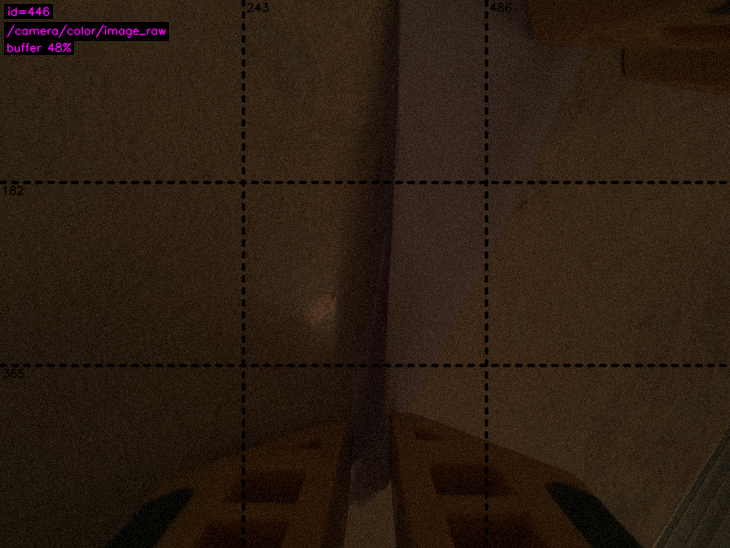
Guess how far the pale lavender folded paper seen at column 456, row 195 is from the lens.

The distance between the lens and the pale lavender folded paper seen at column 456, row 195 is 3.7 inches.

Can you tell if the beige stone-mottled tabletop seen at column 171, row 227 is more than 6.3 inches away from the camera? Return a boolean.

False

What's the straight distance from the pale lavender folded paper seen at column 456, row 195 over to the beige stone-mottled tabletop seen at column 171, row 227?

Straight-line distance, the pale lavender folded paper seen at column 456, row 195 to the beige stone-mottled tabletop seen at column 171, row 227: 2.3 inches.

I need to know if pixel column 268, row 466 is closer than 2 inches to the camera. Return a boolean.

False

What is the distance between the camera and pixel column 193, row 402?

The distance between the camera and pixel column 193, row 402 comes out to 2.9 inches.

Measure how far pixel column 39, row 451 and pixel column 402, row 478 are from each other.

In the real scene, pixel column 39, row 451 and pixel column 402, row 478 are separated by 2.1 inches, point to point.

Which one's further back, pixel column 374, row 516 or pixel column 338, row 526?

Comparing pixel column 374, row 516 with pixel column 338, row 526, the object at greater depth is pixel column 374, row 516.

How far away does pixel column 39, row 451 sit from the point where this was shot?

Pixel column 39, row 451 is at a depth of 2.5 inches.

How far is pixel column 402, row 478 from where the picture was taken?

Pixel column 402, row 478 appears at a camera distance of 2.6 inches.

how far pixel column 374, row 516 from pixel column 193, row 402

The straight-line distance between pixel column 374, row 516 and pixel column 193, row 402 is 2.2 inches.

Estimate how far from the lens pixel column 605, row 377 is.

The distance between the camera and pixel column 605, row 377 comes out to 6.1 inches.

